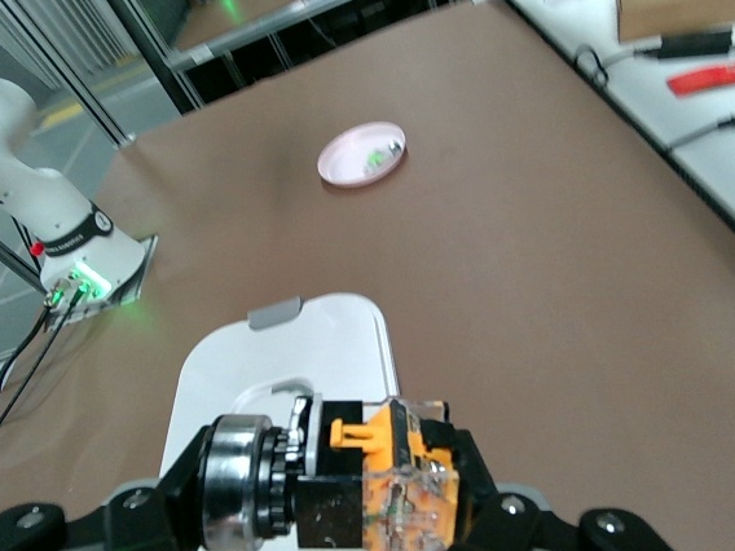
Report the depth value at the spot at pixel x=197, y=282.
Answer: About 92.9 cm from the camera.
Do you think the spot at pixel x=155, y=325 or the spot at pixel x=372, y=396 is closer to the camera?
Answer: The spot at pixel x=372, y=396 sits closer.
Checking: how far is the spot at pixel x=643, y=241 from my camera right now?
Answer: Its depth is about 65.5 cm.
